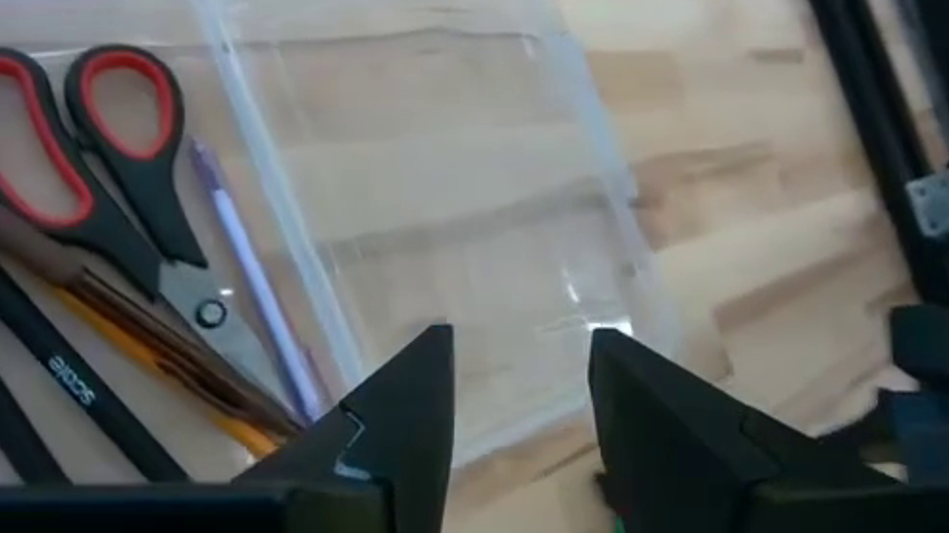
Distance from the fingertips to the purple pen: 16.2 centimetres.
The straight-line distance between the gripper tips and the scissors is 17.0 centimetres.
